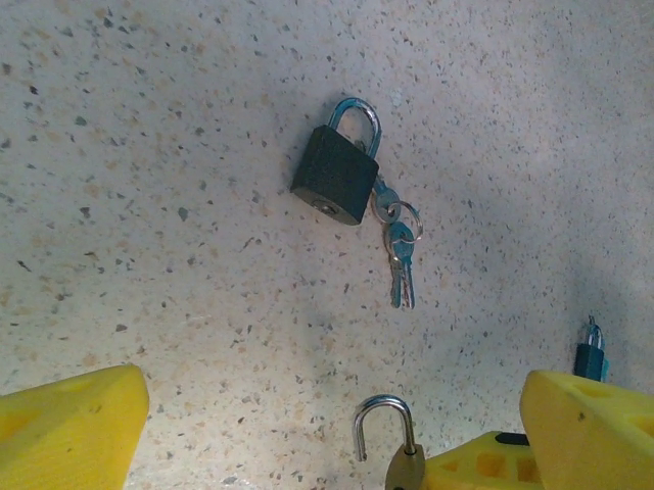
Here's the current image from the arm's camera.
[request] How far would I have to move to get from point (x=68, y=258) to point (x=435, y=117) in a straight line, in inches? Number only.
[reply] 6.9
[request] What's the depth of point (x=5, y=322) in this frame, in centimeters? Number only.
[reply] 10.3
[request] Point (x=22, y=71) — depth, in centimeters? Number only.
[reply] 10.8
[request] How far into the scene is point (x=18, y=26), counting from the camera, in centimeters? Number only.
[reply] 10.8
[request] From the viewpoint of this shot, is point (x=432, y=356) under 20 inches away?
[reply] yes
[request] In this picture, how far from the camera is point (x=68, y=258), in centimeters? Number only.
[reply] 11.2
